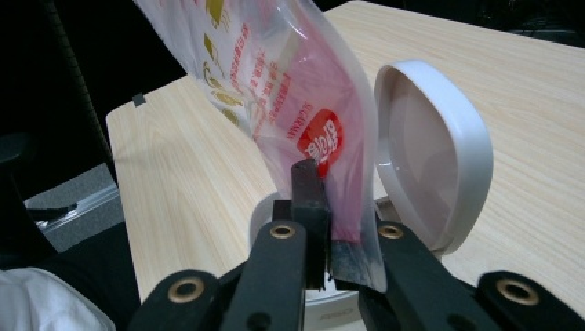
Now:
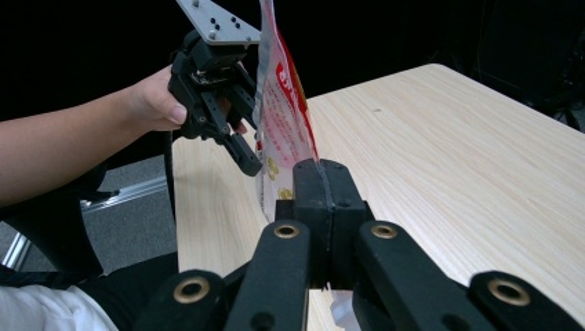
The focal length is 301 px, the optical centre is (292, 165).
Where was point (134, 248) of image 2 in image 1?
hidden
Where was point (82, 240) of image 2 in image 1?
[27, 227]
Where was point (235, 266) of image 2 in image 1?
[181, 198]
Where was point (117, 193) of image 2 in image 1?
[75, 207]
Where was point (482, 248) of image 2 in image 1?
hidden
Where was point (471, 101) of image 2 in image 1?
[386, 22]
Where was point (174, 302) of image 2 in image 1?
on the gripper
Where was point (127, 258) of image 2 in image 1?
hidden
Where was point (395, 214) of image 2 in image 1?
hidden
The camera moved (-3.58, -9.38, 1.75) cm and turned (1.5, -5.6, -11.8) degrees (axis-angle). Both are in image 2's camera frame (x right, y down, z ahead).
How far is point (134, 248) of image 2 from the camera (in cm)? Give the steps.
Match in image 1: hidden, so can't triangulate
Depth by eye ≈ 113.6 cm
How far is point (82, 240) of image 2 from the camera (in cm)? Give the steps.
Match in image 1: (27, 227)
Lens distortion: small
Corrected for the turn = (27, 227) rotated by (-1.5, 5.6, 11.8) degrees = (67, 181)
Parallax in y = 181 − 240 = -59 px
Pixels from centre = 181 − 165 = 16 px
Depth = (focal length × move down − pixels from centre × move ahead) ÷ parallax = (301 × (-9.38) − 16 × 1.75) ÷ (-59) = (-2823.38 − 28) ÷ (-59) = -2851.38 ÷ (-59) = 48.3 cm
